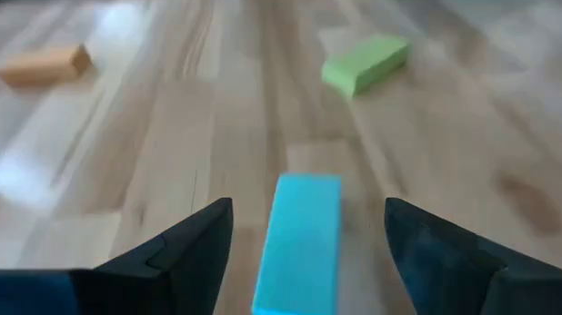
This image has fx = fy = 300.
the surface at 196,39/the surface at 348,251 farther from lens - the surface at 196,39
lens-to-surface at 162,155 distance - 18 centimeters
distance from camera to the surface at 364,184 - 15 centimeters
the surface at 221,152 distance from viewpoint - 18 centimeters
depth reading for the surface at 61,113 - 22 centimeters
